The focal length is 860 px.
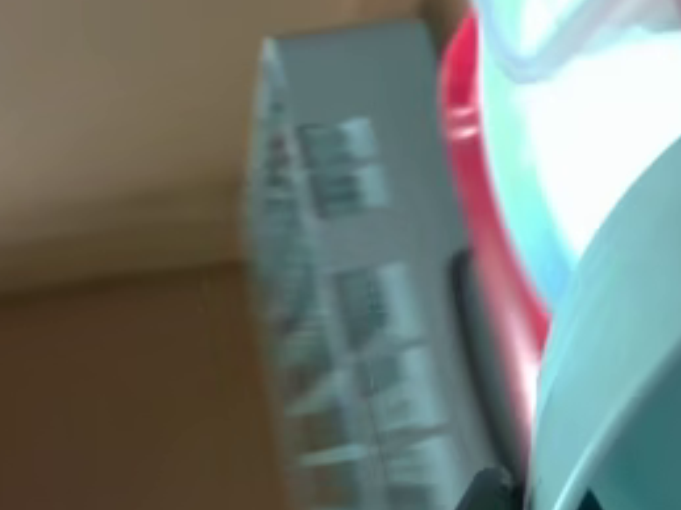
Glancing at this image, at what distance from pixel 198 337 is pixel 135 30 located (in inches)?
20.01

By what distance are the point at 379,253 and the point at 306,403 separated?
0.426 meters

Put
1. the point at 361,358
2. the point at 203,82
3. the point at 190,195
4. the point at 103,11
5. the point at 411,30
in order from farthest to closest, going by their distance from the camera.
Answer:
the point at 190,195 → the point at 203,82 → the point at 103,11 → the point at 411,30 → the point at 361,358

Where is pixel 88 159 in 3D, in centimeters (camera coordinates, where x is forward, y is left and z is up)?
(99.4, 26.3, 10.6)

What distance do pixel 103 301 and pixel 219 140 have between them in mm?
306

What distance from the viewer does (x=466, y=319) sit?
514 mm

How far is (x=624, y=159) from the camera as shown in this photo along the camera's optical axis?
0.320 m

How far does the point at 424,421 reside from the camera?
0.499m

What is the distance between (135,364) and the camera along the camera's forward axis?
1.165 metres

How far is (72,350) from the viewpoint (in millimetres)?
1164

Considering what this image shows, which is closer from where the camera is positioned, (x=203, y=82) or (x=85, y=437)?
(x=203, y=82)

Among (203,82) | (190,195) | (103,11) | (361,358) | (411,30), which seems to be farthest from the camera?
(190,195)

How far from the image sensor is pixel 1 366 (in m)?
1.152

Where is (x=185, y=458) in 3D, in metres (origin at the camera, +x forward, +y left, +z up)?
(1.138, 0.181, -0.250)

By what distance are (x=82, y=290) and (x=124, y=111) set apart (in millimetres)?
358

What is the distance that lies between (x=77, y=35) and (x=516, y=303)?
18.91 inches

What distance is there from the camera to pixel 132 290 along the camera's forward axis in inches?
46.76

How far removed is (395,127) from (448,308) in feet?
0.387

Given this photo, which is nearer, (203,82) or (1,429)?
(203,82)

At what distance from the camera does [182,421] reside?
3.771ft

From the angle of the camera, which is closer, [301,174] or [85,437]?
[301,174]

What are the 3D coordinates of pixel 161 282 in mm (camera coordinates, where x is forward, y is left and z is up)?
(1194, 223, -34)

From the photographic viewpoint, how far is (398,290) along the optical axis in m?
0.513
